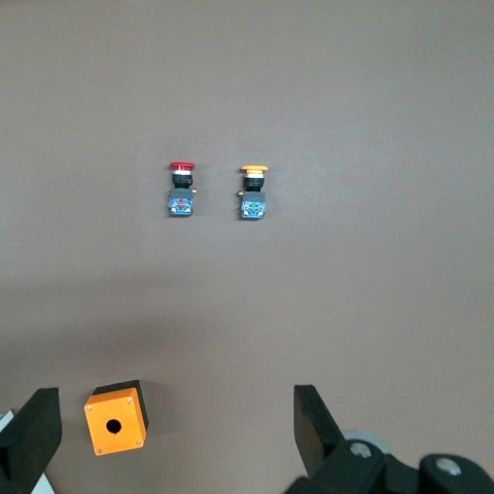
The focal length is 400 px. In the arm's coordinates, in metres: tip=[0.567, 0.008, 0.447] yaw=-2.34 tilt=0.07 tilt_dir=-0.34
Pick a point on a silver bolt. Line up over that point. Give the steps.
Silver bolt: pixel (446, 465)
Spot straight below the gripper: (201, 271)
Offset right in the image ~ 0.069 m
Offset up in the image ~ 0.010 m (measured parallel to the ground, though from here the point appears below the landing spot)
Image right, in the arm's axes = (cos(yaw), sin(yaw)) = (cos(-2.34), sin(-2.34)) = (-0.696, -0.718)
Image up, in the arm's axes = (-sin(yaw), cos(yaw)) = (0.718, -0.696)
Move = offset right * image right + offset up * image up = 0.069 * (-0.696, -0.718) + 0.010 * (0.718, -0.696) = (-0.041, -0.057) m
Target = tip + move = (0.567, 0.008) + (-0.041, -0.057) = (0.526, -0.049) m
Length of the move = sqrt((-0.041)**2 + (-0.057)**2) = 0.070 m
Lined up already (within 0.02 m)? 0.070 >= 0.02, so no
